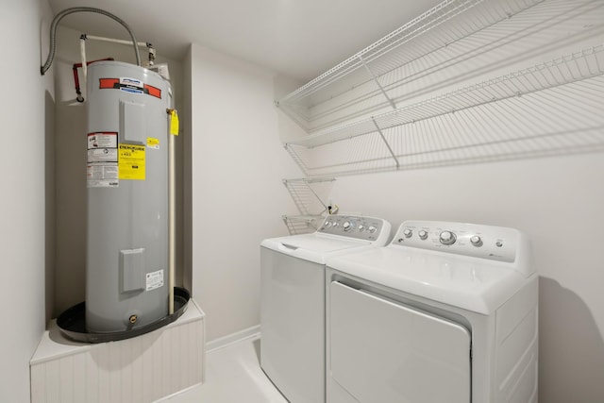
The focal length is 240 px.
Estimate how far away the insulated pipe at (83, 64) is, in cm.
136.4
